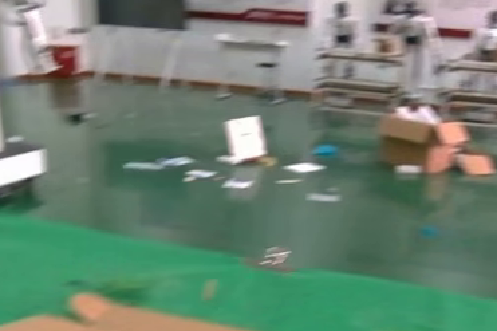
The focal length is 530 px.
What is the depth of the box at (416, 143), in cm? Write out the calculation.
True size ≈ 60.6 cm
Edge pixels: (381, 140), (455, 148)
Apparent size = √((455 - 381)² + (148 - 140)²) = 74 px
Depth = focal length · true size / apparent size = 530 · 60.6 / 74 = 434.0 cm
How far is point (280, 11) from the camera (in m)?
5.837
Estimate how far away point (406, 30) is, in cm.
545.0
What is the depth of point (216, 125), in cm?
531.0
